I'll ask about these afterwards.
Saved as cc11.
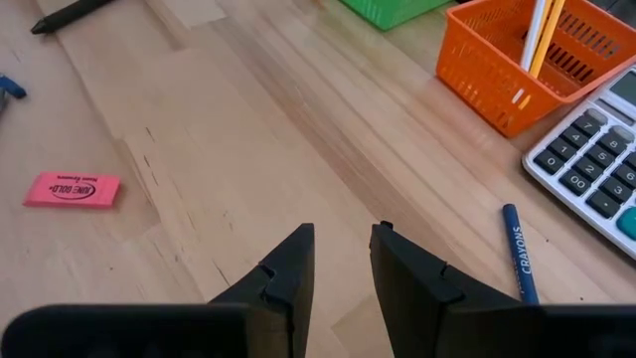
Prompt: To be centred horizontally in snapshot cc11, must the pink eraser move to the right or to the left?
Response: Right

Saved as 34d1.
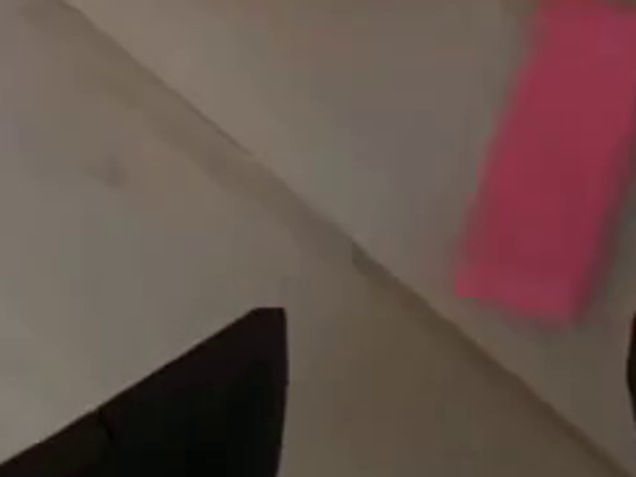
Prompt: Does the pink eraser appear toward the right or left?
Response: Right

